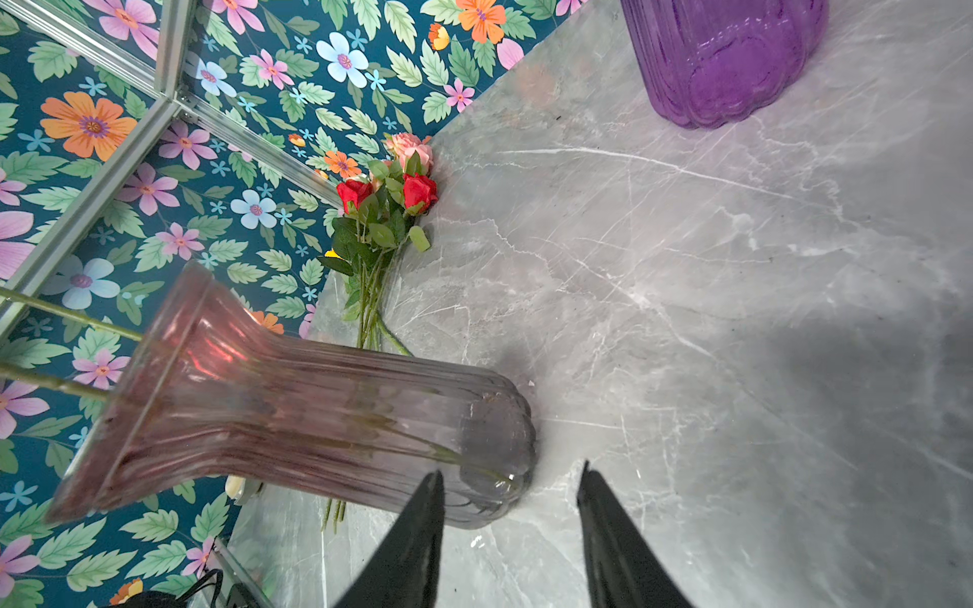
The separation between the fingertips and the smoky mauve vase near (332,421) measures 113 millimeters.
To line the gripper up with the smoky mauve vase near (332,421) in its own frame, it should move 85 millimeters to the left and 39 millimeters down.
